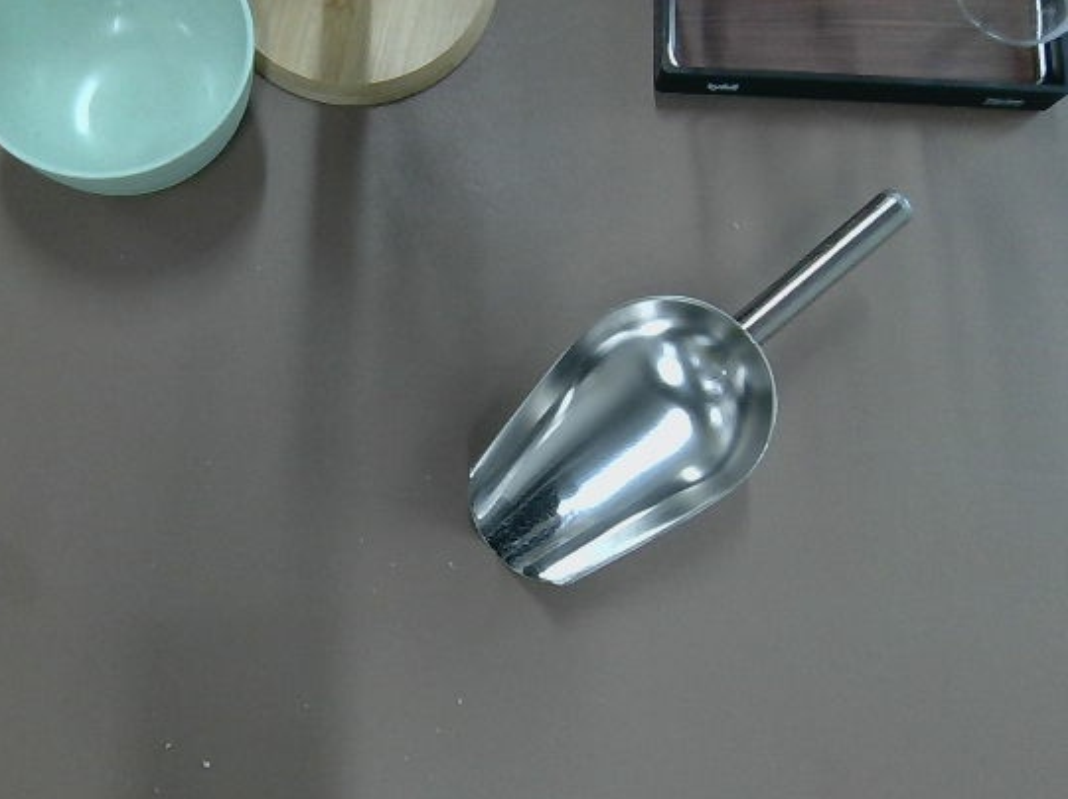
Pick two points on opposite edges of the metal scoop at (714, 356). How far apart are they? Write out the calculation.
Actual size ≈ 23.1 cm
Endpoints: (507, 564), (866, 205)
Apparent size = √((866 - 507)² + (564 - 205)²) = 508 px
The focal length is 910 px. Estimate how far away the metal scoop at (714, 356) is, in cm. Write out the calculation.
Distance = focal length · actual size / apparent size = 910 · 23.1 / 508 = 41.4 cm
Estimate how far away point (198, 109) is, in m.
0.462
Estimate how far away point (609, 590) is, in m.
0.431
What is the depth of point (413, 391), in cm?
44.7
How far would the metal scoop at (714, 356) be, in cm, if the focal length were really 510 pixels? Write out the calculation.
Distance = focal length · actual size / apparent size = 510 · 23.1 / 508 = 23.2 cm
